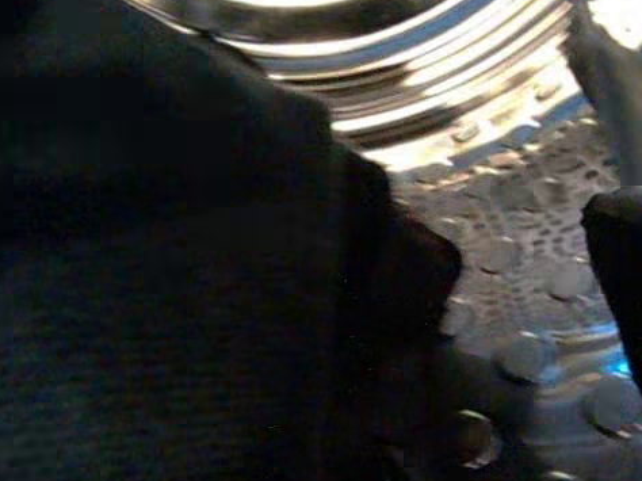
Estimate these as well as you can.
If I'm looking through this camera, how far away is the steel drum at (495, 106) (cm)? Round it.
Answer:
Maybe 37 centimetres.
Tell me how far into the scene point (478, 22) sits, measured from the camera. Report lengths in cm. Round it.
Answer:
It's 40 centimetres away.
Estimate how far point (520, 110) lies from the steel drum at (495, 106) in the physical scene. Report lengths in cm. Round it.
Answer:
Looks like 2 centimetres.
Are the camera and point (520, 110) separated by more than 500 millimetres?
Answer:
No.
